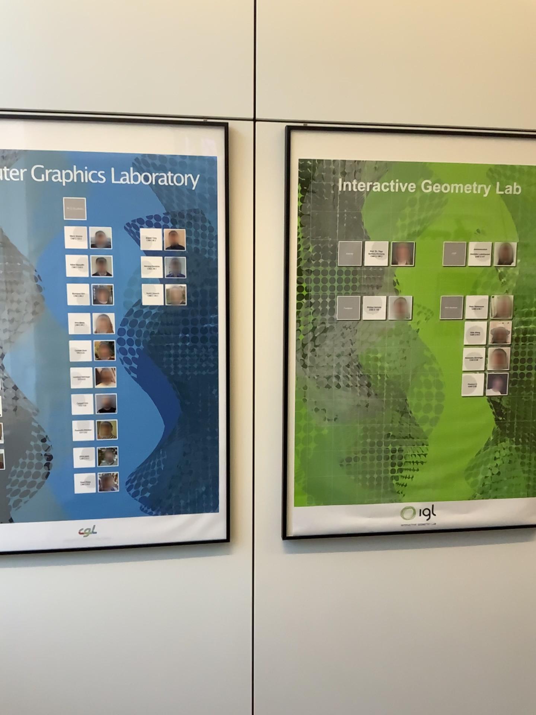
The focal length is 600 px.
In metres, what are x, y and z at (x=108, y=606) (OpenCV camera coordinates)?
(-0.51, 0.82, 1.92)

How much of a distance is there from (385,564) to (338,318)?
0.86m

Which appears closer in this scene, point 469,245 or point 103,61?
point 103,61

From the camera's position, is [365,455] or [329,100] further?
[365,455]

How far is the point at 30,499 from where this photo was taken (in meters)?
1.83

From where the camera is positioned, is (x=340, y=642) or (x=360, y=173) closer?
(x=360, y=173)

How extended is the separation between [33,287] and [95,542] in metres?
0.81

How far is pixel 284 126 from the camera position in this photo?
1.79 m

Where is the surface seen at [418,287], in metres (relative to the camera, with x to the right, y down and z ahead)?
(0.48, -0.20, 1.89)

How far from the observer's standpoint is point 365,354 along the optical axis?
6.22ft

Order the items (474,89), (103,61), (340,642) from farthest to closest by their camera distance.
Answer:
(340,642) → (474,89) → (103,61)

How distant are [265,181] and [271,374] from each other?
594mm

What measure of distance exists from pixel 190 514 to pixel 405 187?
1227 mm

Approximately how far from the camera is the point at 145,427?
72.4 inches

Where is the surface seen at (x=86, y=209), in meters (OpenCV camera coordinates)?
(-0.52, -0.41, 1.73)

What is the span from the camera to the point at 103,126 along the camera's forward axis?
67.6 inches

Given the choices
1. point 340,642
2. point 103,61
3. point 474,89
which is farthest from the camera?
point 340,642

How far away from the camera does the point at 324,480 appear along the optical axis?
1.93m

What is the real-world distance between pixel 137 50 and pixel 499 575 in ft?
6.79

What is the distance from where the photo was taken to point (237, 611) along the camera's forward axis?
1979 millimetres

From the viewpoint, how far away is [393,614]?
6.75 feet

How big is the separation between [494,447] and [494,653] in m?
0.77

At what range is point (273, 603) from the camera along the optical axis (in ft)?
6.53
